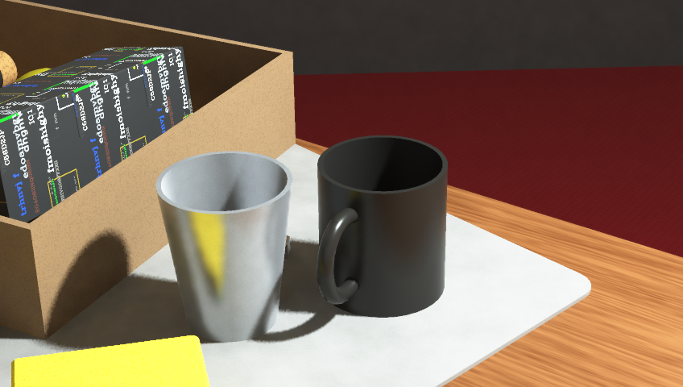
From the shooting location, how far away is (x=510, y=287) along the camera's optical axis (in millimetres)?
849

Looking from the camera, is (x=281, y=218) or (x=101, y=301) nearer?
(x=281, y=218)

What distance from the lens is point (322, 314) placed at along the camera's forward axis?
2.706 feet

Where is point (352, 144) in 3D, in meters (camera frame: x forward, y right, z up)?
(0.845, 0.007, 0.030)

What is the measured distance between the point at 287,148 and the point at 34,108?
0.786ft

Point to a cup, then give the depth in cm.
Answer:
[227,244], 75.8 cm

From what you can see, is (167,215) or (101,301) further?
(101,301)

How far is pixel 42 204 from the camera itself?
33.56 inches

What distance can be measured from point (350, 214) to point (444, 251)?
0.079m

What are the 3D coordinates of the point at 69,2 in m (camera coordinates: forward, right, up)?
(3.251, -0.653, 0.460)

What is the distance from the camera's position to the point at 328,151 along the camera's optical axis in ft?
2.724

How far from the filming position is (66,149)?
34.28 inches

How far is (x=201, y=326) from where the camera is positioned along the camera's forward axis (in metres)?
0.799

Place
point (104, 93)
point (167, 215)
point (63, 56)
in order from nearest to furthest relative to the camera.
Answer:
point (167, 215)
point (104, 93)
point (63, 56)

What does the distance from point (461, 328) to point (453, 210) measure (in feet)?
0.504

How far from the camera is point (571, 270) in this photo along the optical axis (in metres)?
0.866

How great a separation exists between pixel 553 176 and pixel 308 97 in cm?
68.0

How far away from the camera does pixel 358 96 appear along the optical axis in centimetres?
323.6
